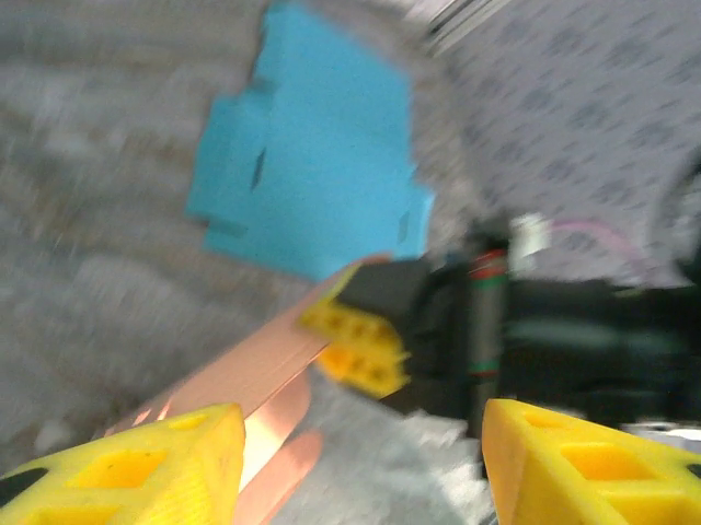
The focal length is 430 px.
larger camera distance the orange box at (236, 383) or the patterned wall at (570, 98): The patterned wall
larger camera distance the blue sheet at (318, 164) or point (289, 443): The blue sheet at (318, 164)
camera-to-point (269, 263) distance: 42.4 centimeters
